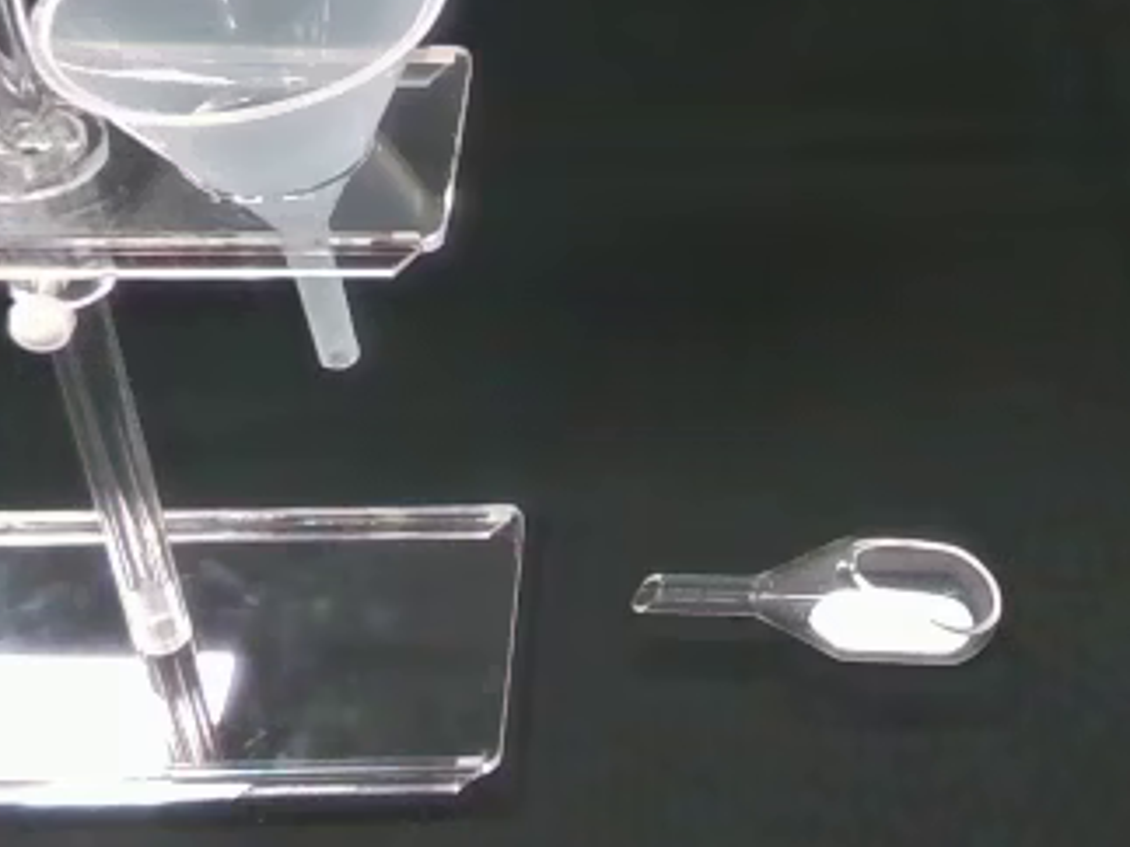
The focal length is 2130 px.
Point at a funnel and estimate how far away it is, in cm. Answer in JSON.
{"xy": [243, 36], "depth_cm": 50.1}
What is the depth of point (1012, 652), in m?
0.62
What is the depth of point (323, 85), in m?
0.46
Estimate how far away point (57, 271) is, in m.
0.47
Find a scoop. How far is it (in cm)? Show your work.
Pixel: (844, 600)
Edges: (639, 586), (1002, 607)
Size in pixels = sqrt((1002 - 639)^2 + (607 - 586)^2) = 364 px
Physical size ≈ 10.6 cm
Distance = focal length * physical size / size in pixels = 2130 * 10.6 / 364 = 62.0 cm
